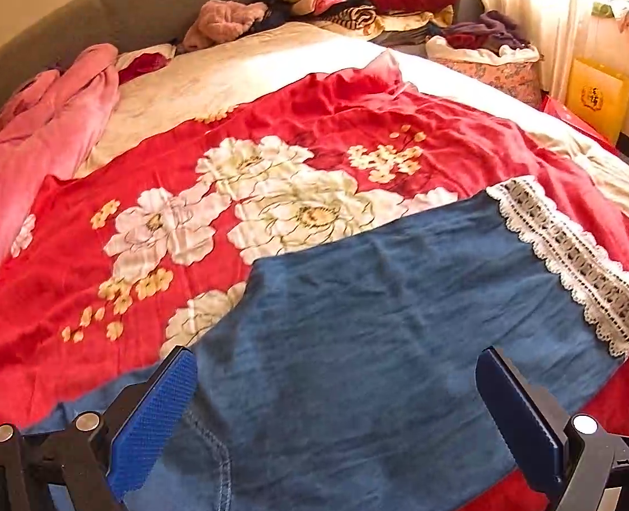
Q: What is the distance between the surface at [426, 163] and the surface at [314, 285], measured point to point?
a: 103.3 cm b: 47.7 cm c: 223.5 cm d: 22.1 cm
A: d
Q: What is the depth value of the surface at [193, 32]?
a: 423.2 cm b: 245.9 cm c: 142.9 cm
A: c
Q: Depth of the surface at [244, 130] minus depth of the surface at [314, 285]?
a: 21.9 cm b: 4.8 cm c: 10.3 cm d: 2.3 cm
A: a
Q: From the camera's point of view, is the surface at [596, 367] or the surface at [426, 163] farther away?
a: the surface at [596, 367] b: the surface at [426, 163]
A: b
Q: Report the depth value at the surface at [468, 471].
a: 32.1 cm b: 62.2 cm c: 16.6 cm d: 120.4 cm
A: c
